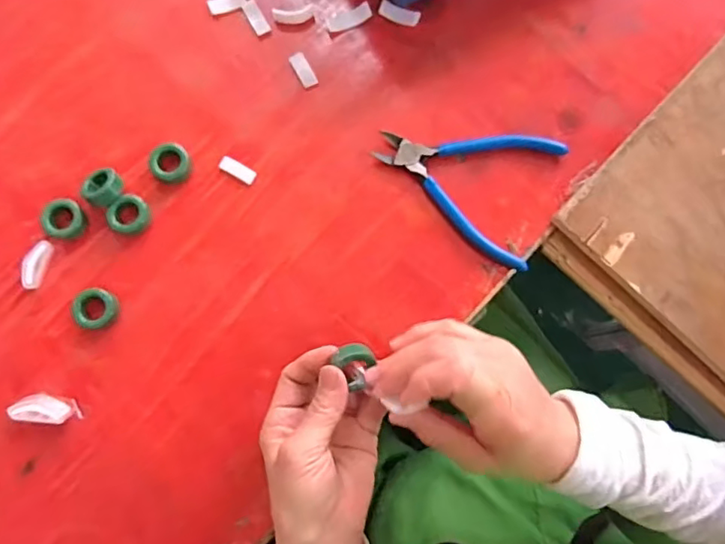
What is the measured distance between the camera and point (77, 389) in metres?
0.447

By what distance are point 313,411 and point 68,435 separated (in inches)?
8.10

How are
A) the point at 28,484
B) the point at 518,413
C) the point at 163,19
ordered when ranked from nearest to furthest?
the point at 518,413, the point at 28,484, the point at 163,19

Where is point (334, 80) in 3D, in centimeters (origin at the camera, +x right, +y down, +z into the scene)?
(-2.3, -15.9, 48.5)

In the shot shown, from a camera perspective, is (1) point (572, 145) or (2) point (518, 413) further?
(1) point (572, 145)

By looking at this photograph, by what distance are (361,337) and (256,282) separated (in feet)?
0.304

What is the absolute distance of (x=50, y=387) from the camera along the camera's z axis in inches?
17.68

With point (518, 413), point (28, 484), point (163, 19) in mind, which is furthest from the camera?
point (163, 19)

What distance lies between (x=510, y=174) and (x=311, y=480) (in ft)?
0.919

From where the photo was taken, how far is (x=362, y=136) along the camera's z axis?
0.474 metres

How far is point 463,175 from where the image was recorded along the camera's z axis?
465mm

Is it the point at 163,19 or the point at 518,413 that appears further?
the point at 163,19

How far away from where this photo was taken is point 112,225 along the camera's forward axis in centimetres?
46.1

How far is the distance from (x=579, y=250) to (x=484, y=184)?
3.65 inches

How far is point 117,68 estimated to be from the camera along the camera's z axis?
1.637ft

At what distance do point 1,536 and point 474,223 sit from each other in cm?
41.9

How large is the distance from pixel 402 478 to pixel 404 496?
2.6cm

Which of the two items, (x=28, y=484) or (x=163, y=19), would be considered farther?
(x=163, y=19)

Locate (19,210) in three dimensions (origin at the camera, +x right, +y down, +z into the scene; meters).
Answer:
(-0.269, -0.048, 0.474)

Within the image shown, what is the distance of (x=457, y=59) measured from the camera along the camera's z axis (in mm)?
486

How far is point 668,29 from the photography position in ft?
1.599

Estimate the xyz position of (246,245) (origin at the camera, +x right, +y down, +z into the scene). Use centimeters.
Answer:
(-9.1, -2.1, 46.4)

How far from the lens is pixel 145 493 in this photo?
0.434 m
